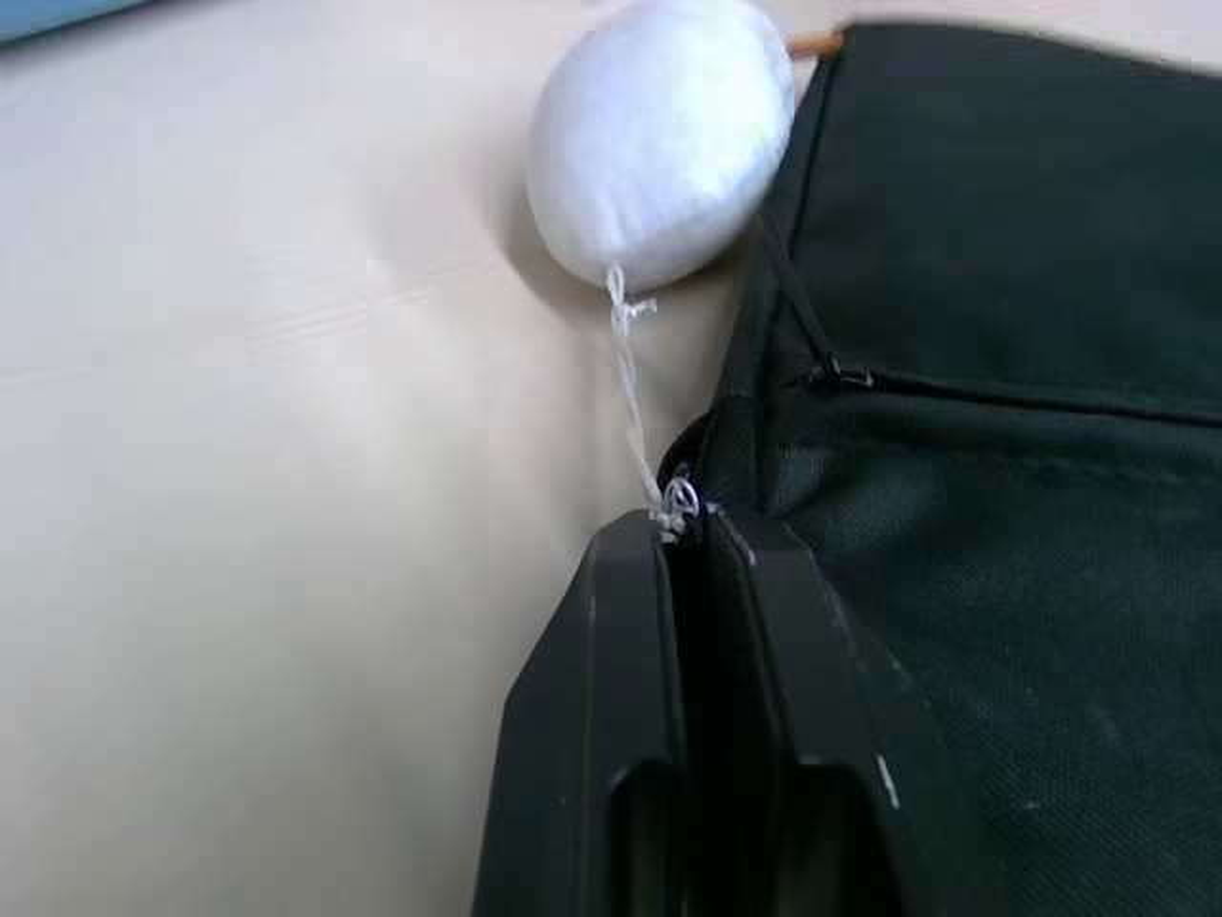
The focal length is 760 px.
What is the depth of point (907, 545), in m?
0.10
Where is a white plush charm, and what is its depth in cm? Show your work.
Location: (659, 134)
Opposite edges: (531, 145), (783, 145)
Span in the image = 783 - 531 = 252 px
Real span ≈ 4.8 cm
Depth = focal length × real span / span in the image = 760 × 4.8 / 252 = 14.5 cm
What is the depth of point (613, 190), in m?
0.14
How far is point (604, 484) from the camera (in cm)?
12.5
